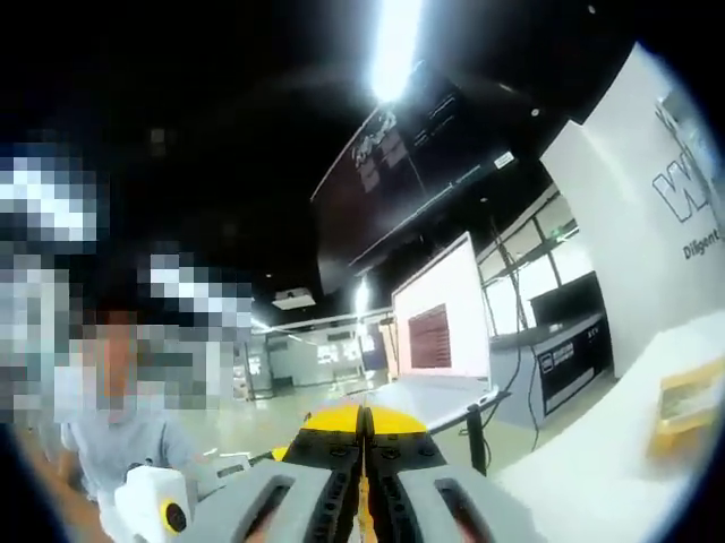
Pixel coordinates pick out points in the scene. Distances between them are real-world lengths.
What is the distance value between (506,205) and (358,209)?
342.9cm

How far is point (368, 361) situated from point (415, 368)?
4508 millimetres

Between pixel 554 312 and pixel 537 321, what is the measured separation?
0.443 metres

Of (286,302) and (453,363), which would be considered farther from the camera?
(286,302)

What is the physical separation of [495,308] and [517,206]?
2109mm

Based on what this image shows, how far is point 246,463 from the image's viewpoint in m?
0.138

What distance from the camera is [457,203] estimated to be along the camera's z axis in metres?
0.339

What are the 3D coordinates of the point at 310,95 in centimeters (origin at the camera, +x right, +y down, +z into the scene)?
(-40.3, -148.8, 129.1)

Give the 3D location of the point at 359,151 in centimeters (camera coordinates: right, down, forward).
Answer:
(-1.3, -35.4, 51.4)

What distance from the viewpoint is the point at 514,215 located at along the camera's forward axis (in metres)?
3.218

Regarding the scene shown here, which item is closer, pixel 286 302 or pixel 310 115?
pixel 310 115

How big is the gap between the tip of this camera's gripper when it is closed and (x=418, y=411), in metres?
0.220

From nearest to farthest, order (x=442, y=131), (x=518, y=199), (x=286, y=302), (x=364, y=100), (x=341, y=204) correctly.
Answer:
(x=442, y=131)
(x=341, y=204)
(x=364, y=100)
(x=518, y=199)
(x=286, y=302)

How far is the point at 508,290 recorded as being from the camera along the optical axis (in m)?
3.867

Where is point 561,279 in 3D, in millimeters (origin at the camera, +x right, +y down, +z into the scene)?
(2828, -211, 2594)

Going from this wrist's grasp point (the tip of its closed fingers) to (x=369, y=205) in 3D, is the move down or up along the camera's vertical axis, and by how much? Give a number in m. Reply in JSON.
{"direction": "up", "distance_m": 0.250}

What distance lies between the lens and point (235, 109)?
3.963 feet

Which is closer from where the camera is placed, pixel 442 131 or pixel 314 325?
pixel 442 131

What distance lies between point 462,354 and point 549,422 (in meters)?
1.993

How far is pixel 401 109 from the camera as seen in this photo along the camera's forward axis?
38.9 centimetres

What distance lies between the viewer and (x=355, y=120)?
62.57 inches

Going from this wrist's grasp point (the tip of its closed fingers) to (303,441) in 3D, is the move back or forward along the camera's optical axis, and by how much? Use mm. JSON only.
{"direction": "back", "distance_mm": 58}

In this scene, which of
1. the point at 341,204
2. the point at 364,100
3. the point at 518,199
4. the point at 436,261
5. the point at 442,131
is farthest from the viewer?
the point at 518,199

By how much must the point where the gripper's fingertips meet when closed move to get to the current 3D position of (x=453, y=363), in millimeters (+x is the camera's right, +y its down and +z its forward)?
(136, 60, 240)

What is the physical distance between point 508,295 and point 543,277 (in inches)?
37.57

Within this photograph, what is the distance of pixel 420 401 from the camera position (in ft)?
1.162

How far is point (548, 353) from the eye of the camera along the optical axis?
1.452 metres
